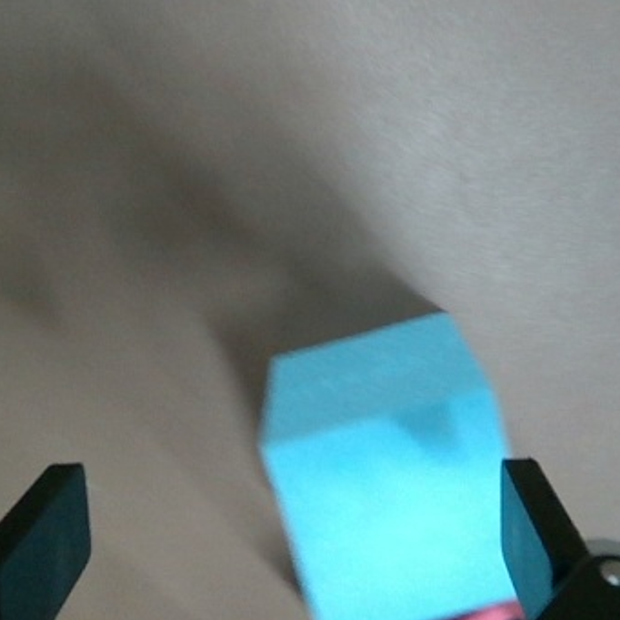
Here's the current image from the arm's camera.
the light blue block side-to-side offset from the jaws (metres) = 0.02 right
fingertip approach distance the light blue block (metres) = 0.01
